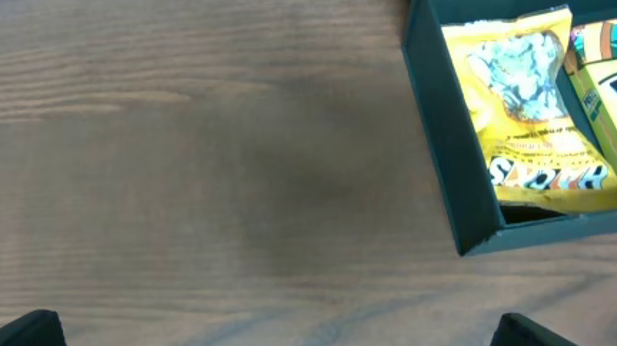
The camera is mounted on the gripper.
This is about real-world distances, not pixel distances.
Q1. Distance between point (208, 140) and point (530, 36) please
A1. 10.0 in

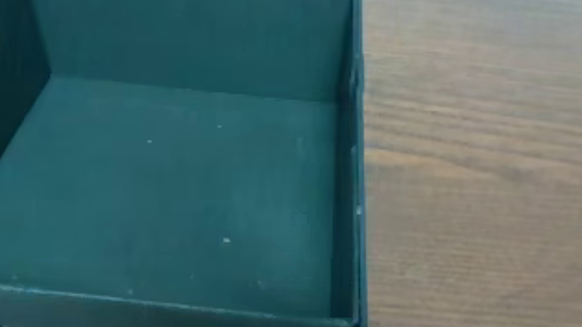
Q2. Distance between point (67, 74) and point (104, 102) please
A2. 1.3 in

